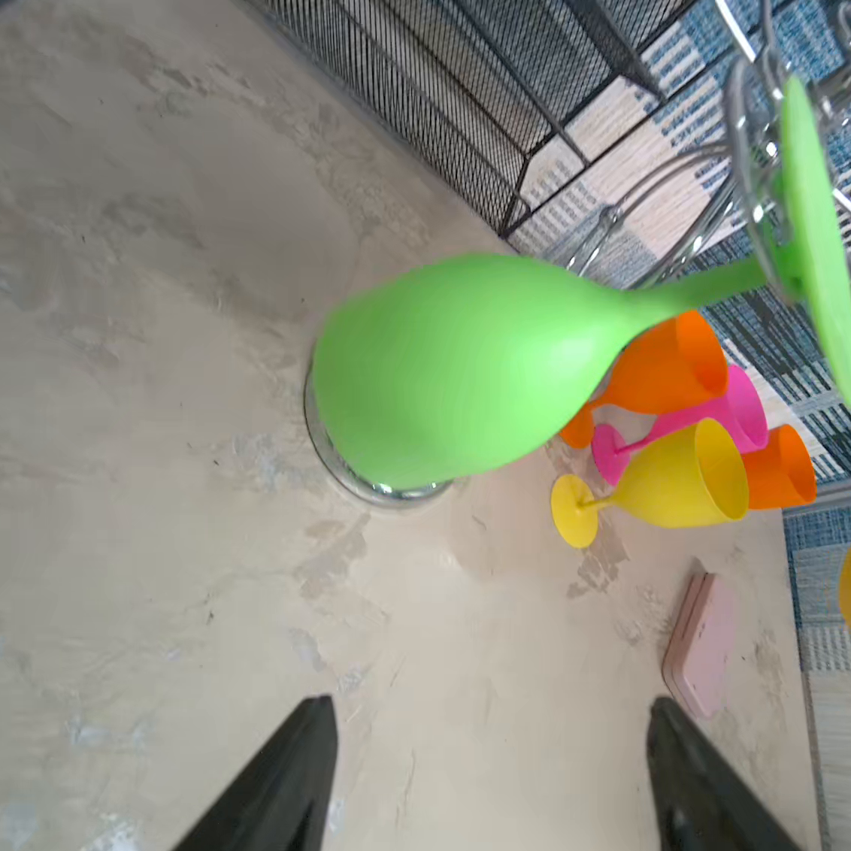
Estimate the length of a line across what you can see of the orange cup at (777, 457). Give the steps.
Actual size: about 7.9 cm
Edge pixels: (773, 429), (784, 507)
Size in the image = sqrt((784 - 773)^2 + (507 - 429)^2) = 79 px
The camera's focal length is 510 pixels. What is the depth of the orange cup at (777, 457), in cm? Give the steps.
Distance from the camera = focal length * actual size / size in the image = 510 * 7.9 / 79 = 51.0 cm
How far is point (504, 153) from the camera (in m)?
0.516
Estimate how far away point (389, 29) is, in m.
0.452
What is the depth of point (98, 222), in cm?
32.0
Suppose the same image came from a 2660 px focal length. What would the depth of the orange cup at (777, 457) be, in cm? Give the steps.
Distance from the camera = focal length * actual size / size in the image = 2660 * 7.9 / 79 = 266.0 cm
